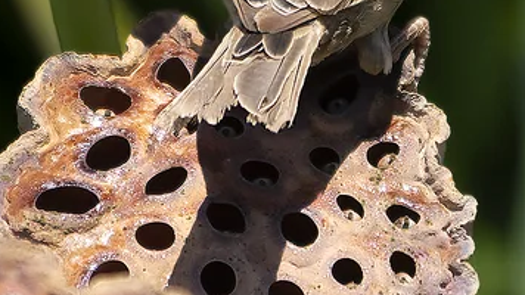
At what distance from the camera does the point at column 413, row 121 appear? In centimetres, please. It's 73.2 centimetres away.
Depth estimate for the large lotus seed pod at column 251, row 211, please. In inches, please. About 27.7 inches from the camera.
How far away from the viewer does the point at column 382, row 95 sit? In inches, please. The depth is 29.1 inches.
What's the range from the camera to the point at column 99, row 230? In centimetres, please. 69.3 centimetres, roughly.
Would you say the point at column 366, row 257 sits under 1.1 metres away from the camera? yes
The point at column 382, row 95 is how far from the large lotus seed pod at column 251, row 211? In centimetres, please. Straight line: 5.9 centimetres.
